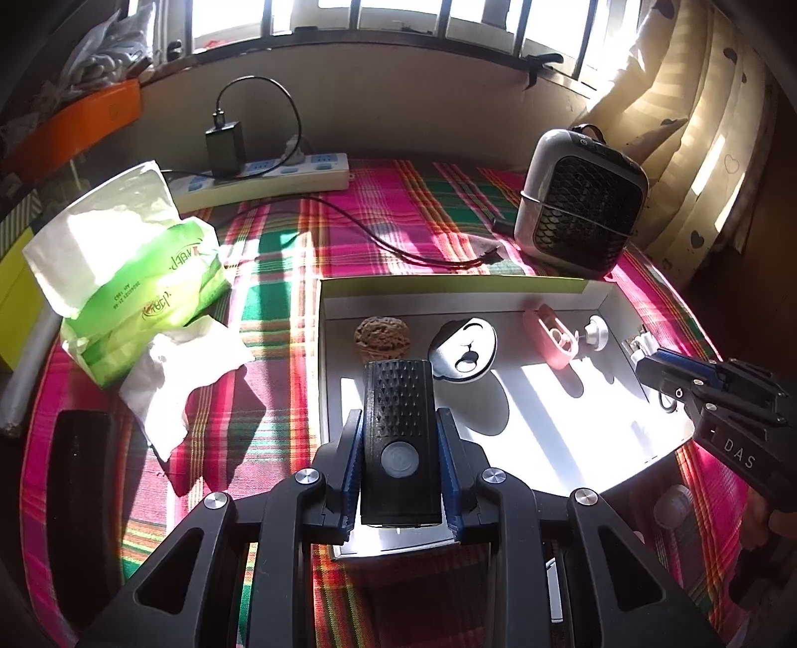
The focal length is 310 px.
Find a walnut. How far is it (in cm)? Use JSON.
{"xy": [380, 338], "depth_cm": 16.3}
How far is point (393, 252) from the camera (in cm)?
25.2
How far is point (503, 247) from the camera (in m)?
0.28
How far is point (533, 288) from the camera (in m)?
0.21
